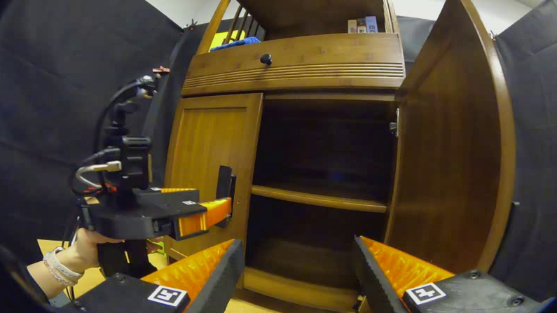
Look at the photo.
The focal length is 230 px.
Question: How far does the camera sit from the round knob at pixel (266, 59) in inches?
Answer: 17.2 inches

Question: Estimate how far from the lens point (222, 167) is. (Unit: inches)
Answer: 17.5 inches

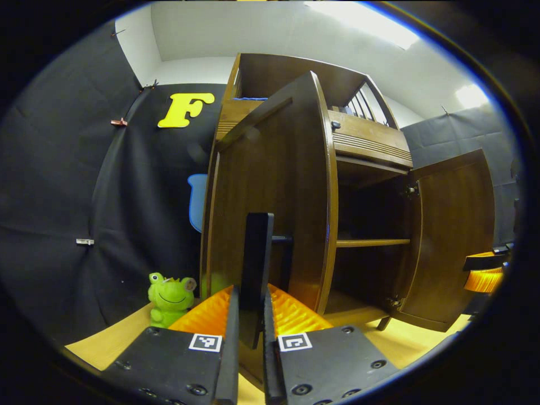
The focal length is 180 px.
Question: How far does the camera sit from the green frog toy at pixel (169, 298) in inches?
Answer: 14.3 inches

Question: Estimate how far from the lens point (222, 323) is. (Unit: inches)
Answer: 2.9 inches

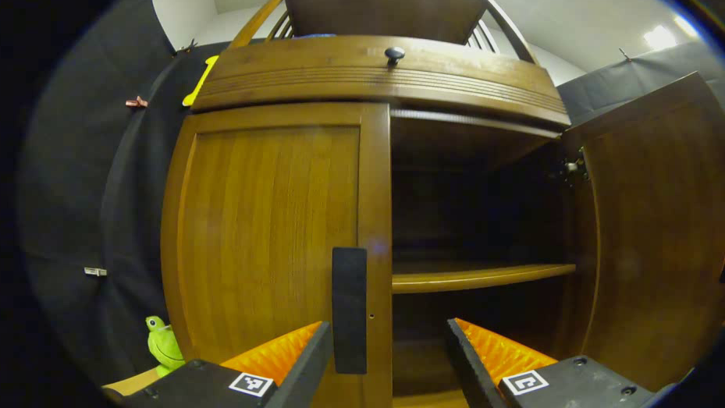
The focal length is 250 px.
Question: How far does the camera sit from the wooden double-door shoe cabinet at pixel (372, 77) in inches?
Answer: 10.9 inches

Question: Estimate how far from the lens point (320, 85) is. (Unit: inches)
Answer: 10.8 inches

